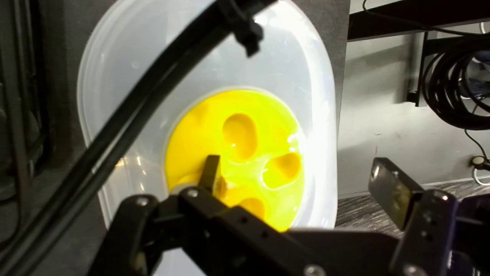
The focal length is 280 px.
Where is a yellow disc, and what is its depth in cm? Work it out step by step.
Position in the image: (240, 127)
Edges: (177, 126), (303, 173)
Size in the image = sqrt((303 - 177)^2 + (173 - 126)^2) = 134 px
True size ≈ 8.9 cm
Depth = focal length * true size / size in the image = 280 * 8.9 / 134 = 18.6 cm
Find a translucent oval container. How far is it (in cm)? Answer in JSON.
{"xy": [288, 71], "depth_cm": 27.3}
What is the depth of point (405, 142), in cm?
151.3
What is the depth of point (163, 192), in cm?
24.0
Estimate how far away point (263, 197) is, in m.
0.178
